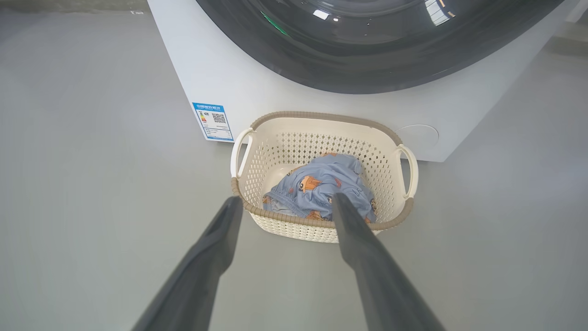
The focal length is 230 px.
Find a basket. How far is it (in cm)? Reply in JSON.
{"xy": [292, 136], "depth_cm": 47.2}
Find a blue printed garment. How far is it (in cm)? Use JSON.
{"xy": [299, 198], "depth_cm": 38.8}
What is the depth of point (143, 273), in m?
0.386
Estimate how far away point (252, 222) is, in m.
0.443
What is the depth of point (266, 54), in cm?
31.6
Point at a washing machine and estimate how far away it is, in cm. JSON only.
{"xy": [409, 65], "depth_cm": 29.8}
